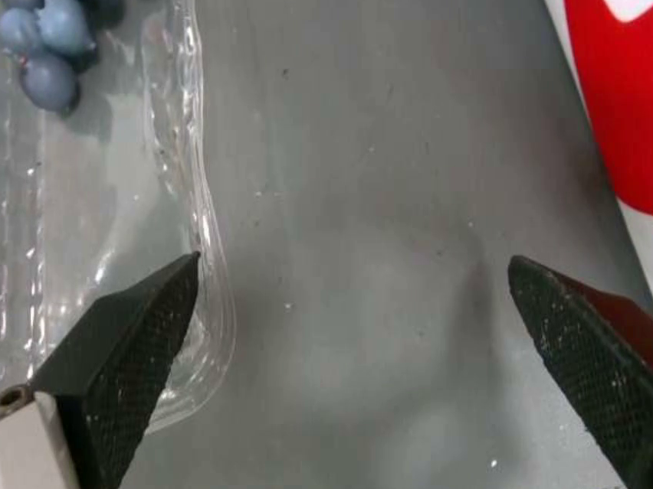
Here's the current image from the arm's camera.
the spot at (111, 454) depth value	0.072 meters
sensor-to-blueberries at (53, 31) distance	0.154 meters
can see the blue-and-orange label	N
